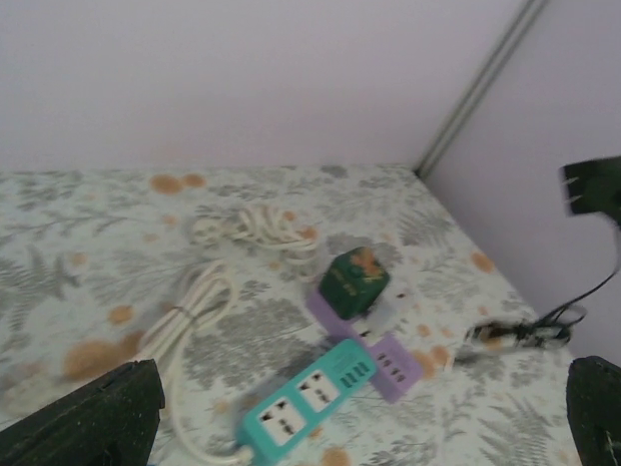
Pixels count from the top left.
If the gripper slid straight sideways into the plug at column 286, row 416, which side of the plug, as the camera sees it, would take the hit, right or left?
Right.
Relative to the gripper, which way, right or left in the camera view, is the plug's sideways misalignment?
Left.
